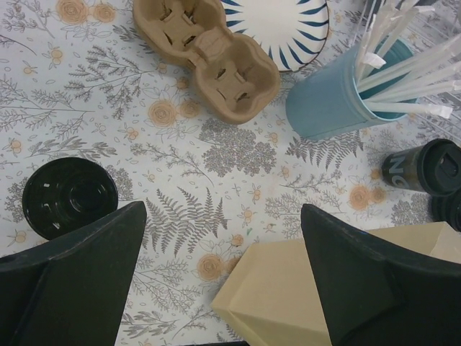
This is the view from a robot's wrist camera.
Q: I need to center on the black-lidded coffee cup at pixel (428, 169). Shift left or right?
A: right
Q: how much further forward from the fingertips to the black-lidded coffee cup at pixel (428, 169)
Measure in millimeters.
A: about 196 millimeters
